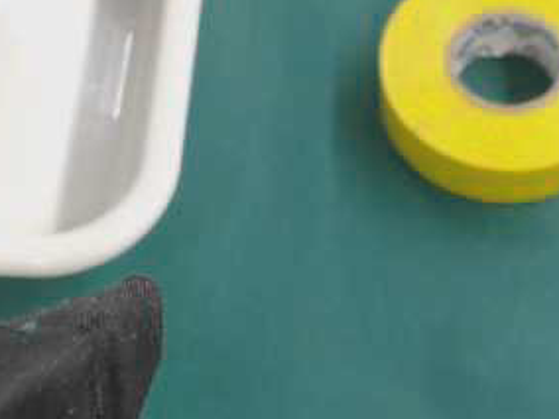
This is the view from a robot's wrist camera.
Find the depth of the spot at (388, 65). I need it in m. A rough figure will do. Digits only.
0.36
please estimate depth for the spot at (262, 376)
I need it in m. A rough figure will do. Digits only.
0.34
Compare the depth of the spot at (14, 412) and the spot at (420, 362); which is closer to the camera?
spot at (14, 412)
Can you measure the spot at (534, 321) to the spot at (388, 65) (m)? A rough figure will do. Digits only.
0.08
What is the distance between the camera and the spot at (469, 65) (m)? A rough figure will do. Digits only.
0.38
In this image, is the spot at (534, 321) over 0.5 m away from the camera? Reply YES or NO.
NO
